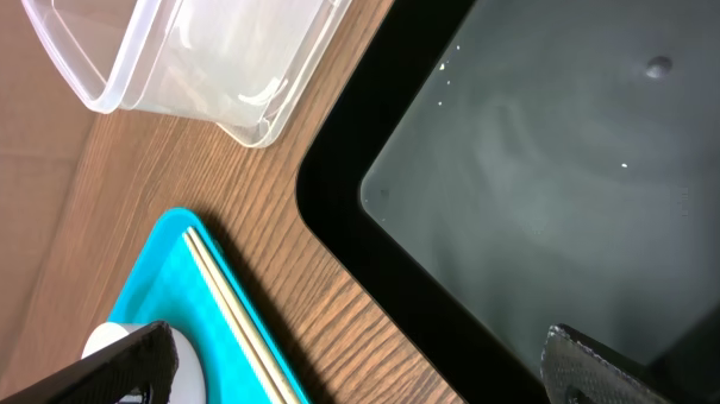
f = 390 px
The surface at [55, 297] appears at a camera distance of 48.8 cm.
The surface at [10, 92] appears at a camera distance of 38.5 cm.
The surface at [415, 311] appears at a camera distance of 16.8 cm.
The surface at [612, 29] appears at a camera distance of 15.5 cm.
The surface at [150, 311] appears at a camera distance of 34.6 cm.
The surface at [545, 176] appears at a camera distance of 16.7 cm.
